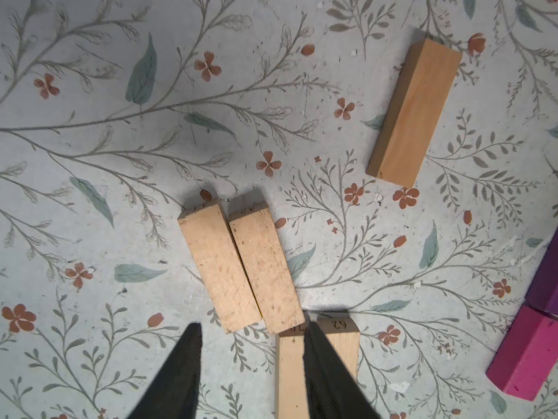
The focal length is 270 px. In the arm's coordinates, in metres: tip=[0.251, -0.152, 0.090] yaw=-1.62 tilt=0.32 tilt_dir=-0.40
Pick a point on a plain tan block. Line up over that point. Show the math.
Plain tan block: pixel (207, 234)
Where the gripper would land: (238, 259)
Offset right in the picture ≈ -0.018 m
Offset up in the picture ≈ 0.015 m
Picture right, in the arm's axes = (cos(yaw), sin(yaw)) = (cos(-1.62), sin(-1.62)) = (-0.049, -0.999)
Picture up, in the arm's axes = (-sin(yaw), cos(yaw)) = (0.999, -0.049)
Move = offset right × picture right + offset up × picture up = -0.018 × (-0.049, -0.999) + 0.015 × (0.999, -0.049) = (0.016, 0.017) m
Target = tip + move = (0.251, -0.152) + (0.016, 0.017) = (0.267, -0.135) m
Length of the move = √(0.016² + 0.017²) = 0.023 m
Lined up before moving (within 0.02 m)? 0.023 ≥ 0.02, so no
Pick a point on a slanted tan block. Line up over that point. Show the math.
Slanted tan block: pixel (427, 76)
Where the gripper would land: (238, 259)
Offset right in the picture ≈ 0.105 m
Offset up in the picture ≈ 0.095 m
Picture right, in the arm's axes = (cos(yaw), sin(yaw)) = (cos(-1.62), sin(-1.62)) = (-0.049, -0.999)
Picture up, in the arm's axes = (-sin(yaw), cos(yaw)) = (0.999, -0.049)
Move = offset right × picture right + offset up × picture up = 0.105 × (-0.049, -0.999) + 0.095 × (0.999, -0.049) = (0.090, -0.110) m
Target = tip + move = (0.251, -0.152) + (0.090, -0.110) = (0.341, -0.262) m
Length of the move = √(0.090² + (-0.110)²) = 0.142 m
Lined up before moving (within 0.02 m)? 0.142 ≥ 0.02, so no
